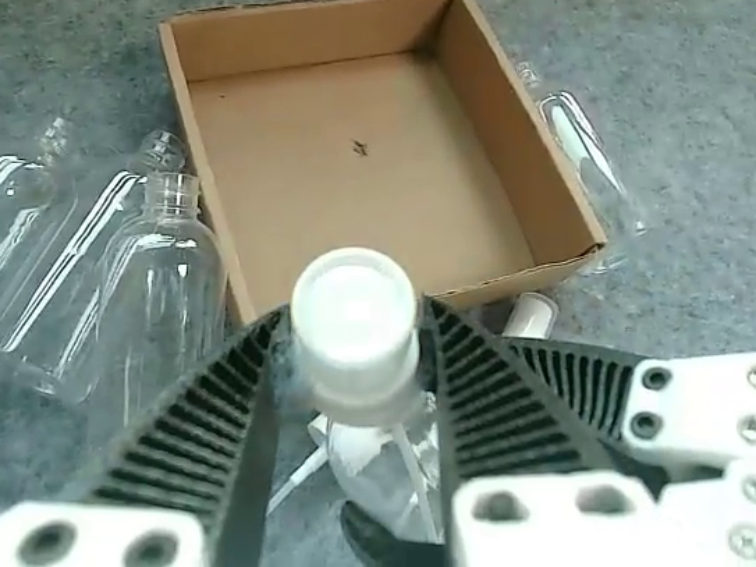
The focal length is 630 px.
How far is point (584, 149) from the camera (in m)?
0.30
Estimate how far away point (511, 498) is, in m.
0.07
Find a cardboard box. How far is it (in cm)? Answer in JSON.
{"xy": [366, 120], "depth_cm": 29.4}
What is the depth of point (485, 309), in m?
0.26
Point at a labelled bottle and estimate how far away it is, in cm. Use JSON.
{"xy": [159, 322], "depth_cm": 23.9}
